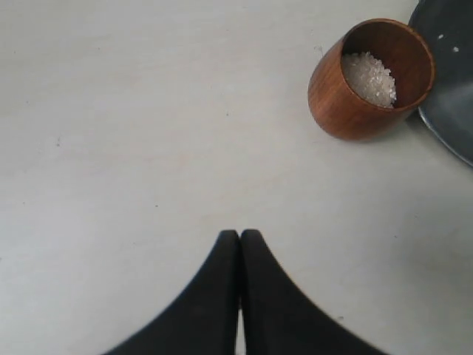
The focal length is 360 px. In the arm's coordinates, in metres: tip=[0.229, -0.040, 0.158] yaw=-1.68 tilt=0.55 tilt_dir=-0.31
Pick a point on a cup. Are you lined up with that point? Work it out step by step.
Cup: pixel (344, 115)
Where the gripper would land: (211, 241)
Gap right in the picture ≈ 0.088 m
Gap up in the picture ≈ 0.087 m
Picture right, in the arm's axes = (cos(yaw), sin(yaw)) = (cos(-1.68), sin(-1.68)) = (-0.109, -0.994)
Picture up, in the arm's axes = (-sin(yaw), cos(yaw)) = (0.994, -0.109)
Move = gap right × picture right + gap up × picture up = 0.088 × (-0.109, -0.994) + 0.087 × (0.994, -0.109) = (0.077, -0.097) m
Target = tip + move = (0.229, -0.040) + (0.077, -0.097) = (0.306, -0.137) m
Distance to move = √(0.077² + (-0.097)²) = 0.124 m
Lined up (within 0.02 m)? 0.124 ≥ 0.02, so no
